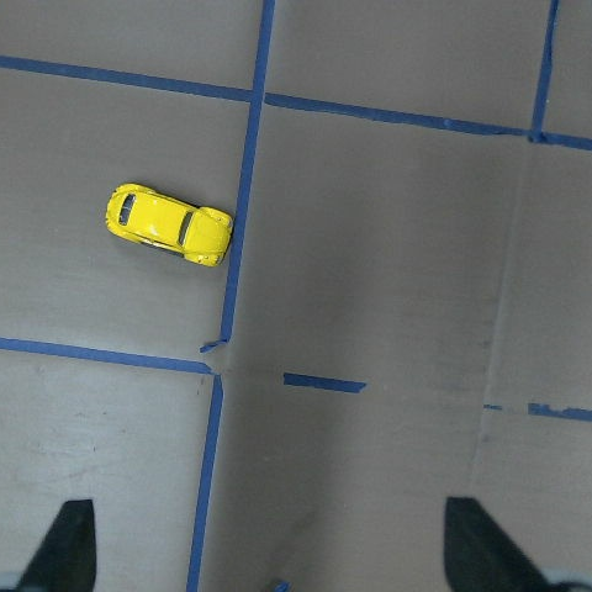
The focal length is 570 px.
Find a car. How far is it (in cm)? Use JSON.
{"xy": [144, 216], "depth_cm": 46.7}
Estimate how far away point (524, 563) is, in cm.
11.3
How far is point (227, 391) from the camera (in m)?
0.511
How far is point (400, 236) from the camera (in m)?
0.507
